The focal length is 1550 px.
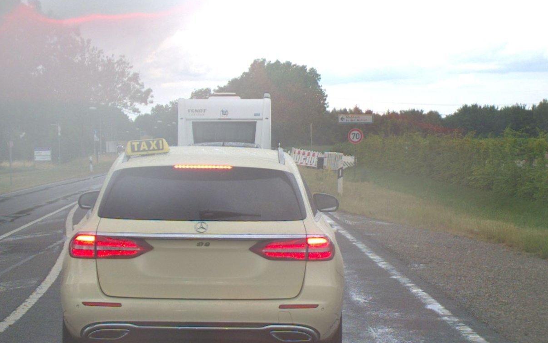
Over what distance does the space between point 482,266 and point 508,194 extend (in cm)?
2328

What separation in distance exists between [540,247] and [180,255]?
15.0 metres

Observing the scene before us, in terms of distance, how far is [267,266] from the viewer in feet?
30.3

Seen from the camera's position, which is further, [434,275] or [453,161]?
[453,161]

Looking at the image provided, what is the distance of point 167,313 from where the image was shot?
362 inches

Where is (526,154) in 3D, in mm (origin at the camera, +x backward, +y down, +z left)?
(-41695, -438, -6755)

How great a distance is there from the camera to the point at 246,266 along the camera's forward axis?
30.4 feet

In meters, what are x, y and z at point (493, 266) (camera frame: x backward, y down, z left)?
(-19.90, 1.20, -2.79)

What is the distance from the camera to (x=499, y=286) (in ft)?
56.0

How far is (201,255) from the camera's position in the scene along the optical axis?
9.25 meters

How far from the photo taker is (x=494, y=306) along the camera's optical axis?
1495cm

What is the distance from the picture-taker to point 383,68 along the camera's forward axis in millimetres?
62183

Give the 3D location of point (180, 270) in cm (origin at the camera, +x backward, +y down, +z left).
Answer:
(-929, 59, 56)

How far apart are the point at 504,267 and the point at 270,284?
11622 mm

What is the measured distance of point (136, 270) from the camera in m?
9.23

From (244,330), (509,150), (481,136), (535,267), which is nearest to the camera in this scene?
(244,330)

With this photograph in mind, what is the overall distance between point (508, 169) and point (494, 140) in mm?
3296

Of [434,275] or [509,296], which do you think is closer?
[509,296]

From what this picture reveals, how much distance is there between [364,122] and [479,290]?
4582cm

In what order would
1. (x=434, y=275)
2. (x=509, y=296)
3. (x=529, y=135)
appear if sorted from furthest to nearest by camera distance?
(x=529, y=135)
(x=434, y=275)
(x=509, y=296)

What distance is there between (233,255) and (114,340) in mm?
860

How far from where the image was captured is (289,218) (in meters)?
9.30

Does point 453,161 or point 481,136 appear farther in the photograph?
point 453,161
